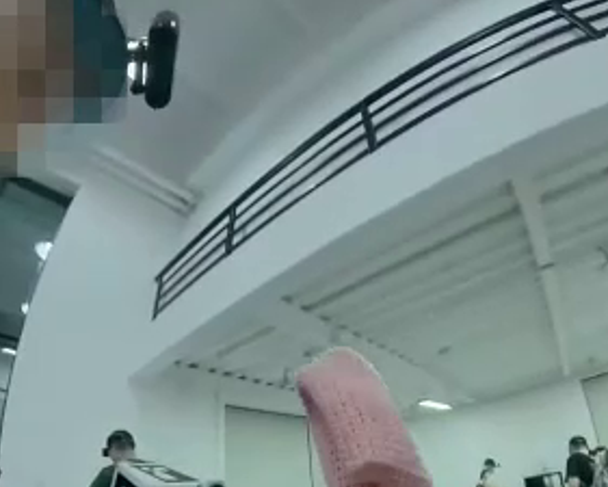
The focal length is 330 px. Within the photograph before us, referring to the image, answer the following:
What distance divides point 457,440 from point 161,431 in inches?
219.50

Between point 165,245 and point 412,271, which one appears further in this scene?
point 165,245

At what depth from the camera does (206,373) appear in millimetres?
3979

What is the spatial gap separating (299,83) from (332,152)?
1551 millimetres

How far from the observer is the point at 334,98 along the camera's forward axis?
3.391m

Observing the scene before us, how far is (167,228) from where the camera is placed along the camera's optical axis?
455.5cm

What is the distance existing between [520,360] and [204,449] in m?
4.867

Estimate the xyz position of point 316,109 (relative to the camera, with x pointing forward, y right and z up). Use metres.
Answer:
(3.517, 0.110, 1.436)

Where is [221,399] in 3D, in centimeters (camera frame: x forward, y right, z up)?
(392.8, -114.4, -197.9)

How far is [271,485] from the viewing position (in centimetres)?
378.5

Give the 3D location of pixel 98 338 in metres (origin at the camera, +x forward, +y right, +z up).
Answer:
(3.151, -2.208, -0.886)

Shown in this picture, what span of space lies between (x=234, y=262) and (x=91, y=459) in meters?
2.321

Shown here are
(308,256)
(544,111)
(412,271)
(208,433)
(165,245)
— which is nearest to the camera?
(544,111)

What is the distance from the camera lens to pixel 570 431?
4.091 meters

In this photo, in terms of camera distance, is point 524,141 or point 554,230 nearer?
point 524,141

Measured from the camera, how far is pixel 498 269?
8.528 ft

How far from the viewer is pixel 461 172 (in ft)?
5.163

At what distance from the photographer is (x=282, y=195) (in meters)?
2.737

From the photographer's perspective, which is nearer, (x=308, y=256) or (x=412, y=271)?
(x=308, y=256)

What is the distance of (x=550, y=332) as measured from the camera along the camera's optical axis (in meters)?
3.562

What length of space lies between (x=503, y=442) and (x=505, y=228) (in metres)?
5.213

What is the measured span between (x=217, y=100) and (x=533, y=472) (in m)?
7.804

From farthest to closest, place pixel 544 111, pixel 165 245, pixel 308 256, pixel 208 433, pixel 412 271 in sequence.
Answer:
pixel 165 245 → pixel 208 433 → pixel 412 271 → pixel 308 256 → pixel 544 111
